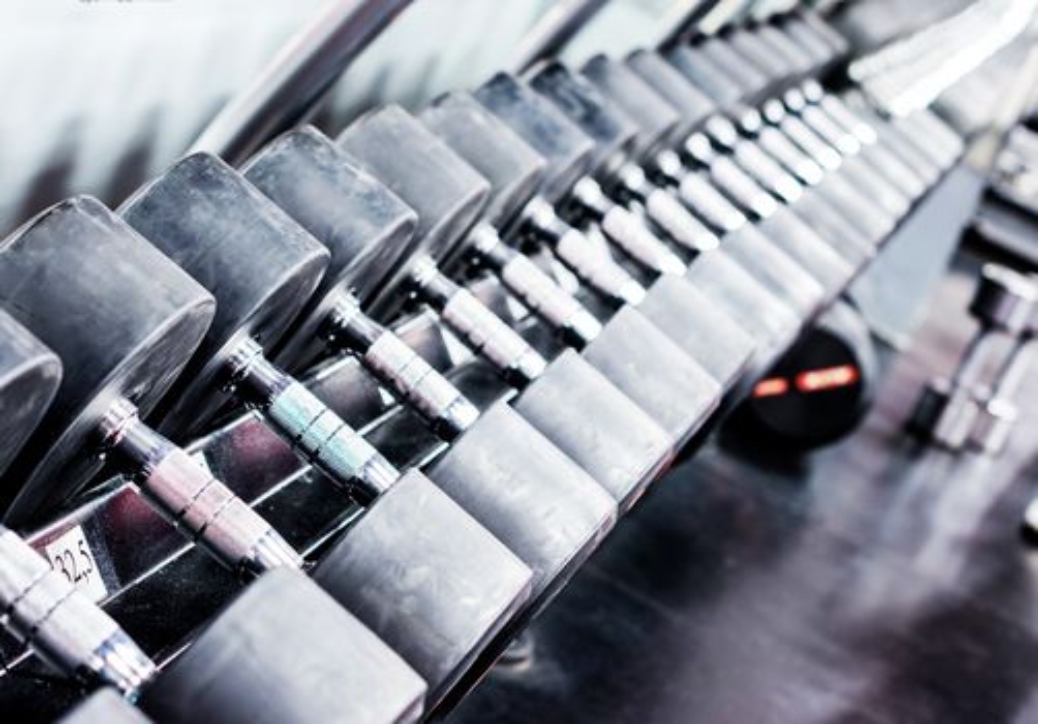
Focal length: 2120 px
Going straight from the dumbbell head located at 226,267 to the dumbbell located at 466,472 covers 0.6 ft.
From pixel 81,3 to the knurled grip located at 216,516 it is 1.2 ft.
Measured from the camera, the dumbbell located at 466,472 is 4.3 ft away.
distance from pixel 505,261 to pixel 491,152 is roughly 0.3 ft
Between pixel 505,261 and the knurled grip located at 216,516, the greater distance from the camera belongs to pixel 505,261.
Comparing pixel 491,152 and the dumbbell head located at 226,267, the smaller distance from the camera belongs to the dumbbell head located at 226,267.
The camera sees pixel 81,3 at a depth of 4.5 ft.
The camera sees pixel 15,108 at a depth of 4.5 ft.
